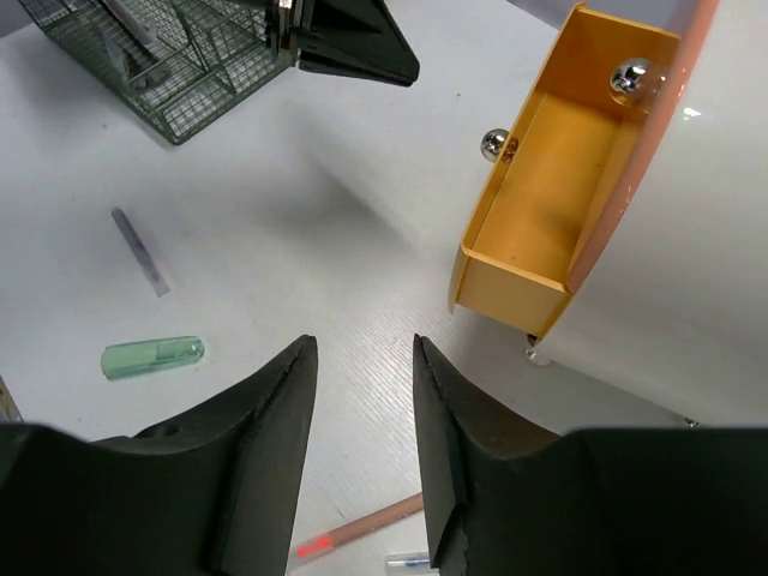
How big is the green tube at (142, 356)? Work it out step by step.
True span ≈ 8.7 cm
Endpoints: (101, 365), (203, 344)
Span in pixels = √((203 - 101)² + (365 - 344)²) = 104 px
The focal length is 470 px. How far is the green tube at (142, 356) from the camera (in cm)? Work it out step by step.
Distance from the camera = focal length × true span / span in pixels = 470 × 8.7 / 104 = 39.3 cm
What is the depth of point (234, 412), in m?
0.09
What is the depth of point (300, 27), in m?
0.27
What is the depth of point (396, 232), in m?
0.46
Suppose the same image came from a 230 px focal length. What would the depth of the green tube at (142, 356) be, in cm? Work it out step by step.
Distance from the camera = focal length × true span / span in pixels = 230 × 8.7 / 104 = 19.2 cm
